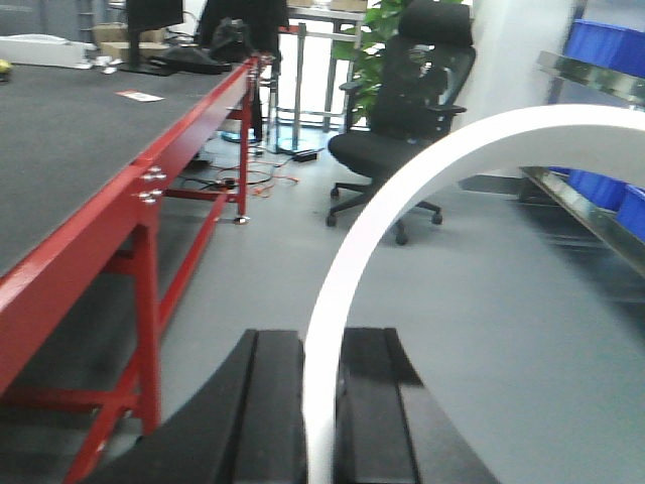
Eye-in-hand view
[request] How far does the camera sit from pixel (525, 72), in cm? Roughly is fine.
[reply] About 334 centimeters from the camera.
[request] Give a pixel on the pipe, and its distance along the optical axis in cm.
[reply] (393, 202), 11 centimeters
